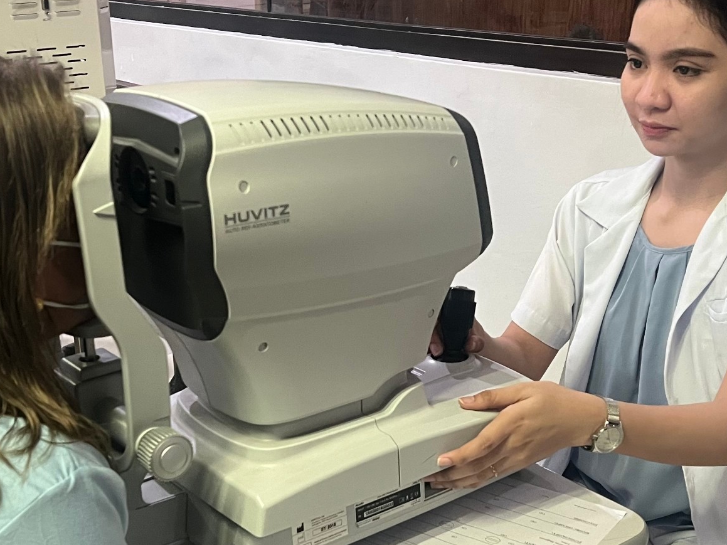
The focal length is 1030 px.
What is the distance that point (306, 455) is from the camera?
36.9 inches

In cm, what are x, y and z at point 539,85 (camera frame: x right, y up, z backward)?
(33, 35, -195)

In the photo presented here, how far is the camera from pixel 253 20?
2.72 meters

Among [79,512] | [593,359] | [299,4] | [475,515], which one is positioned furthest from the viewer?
[299,4]

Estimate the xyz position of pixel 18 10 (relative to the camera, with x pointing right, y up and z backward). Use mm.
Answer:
(-615, 465, -1858)

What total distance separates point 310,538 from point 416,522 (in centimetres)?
15

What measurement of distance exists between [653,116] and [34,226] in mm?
779

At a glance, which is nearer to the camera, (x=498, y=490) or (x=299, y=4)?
(x=498, y=490)

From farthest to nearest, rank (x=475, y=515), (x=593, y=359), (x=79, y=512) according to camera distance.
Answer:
1. (x=593, y=359)
2. (x=475, y=515)
3. (x=79, y=512)

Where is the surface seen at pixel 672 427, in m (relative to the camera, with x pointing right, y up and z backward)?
(0.33, -0.17, -1.10)

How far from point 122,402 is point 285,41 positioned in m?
1.76

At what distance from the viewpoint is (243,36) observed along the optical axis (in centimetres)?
270

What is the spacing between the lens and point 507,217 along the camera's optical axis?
2103mm

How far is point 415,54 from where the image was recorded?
2.25 meters

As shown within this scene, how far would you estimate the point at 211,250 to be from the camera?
824mm

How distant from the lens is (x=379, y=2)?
255 centimetres

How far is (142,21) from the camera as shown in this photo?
10.3 feet

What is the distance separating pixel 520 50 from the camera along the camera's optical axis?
2026 millimetres

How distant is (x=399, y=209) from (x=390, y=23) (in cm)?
156

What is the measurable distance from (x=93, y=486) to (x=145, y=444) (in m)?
0.14

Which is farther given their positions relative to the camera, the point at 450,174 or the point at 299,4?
the point at 299,4

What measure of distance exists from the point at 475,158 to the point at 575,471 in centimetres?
61

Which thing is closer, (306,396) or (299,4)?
(306,396)
